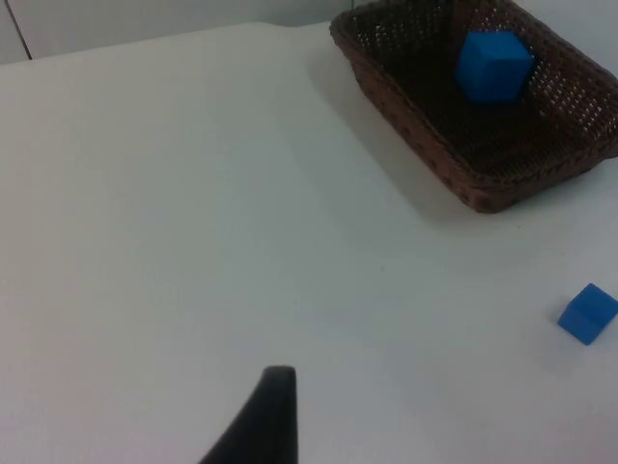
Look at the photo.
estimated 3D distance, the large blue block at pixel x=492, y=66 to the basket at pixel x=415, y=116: 116 millimeters
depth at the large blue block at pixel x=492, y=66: 574 millimeters
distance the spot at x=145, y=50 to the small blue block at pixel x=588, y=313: 551 millimeters
